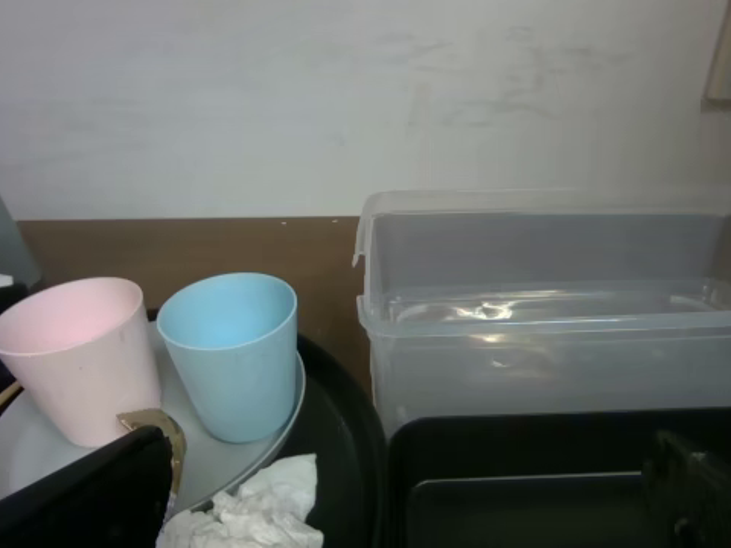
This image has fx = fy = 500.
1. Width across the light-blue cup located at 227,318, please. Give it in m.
Around 0.066 metres across.
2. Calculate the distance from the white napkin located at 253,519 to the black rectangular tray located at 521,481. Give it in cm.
Just about 14.9 centimetres.
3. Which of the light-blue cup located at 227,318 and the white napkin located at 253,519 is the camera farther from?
The light-blue cup is the farther one.
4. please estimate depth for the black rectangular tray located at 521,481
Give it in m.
0.285 metres.
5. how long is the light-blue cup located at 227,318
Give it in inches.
Best guess, 4.0 inches.
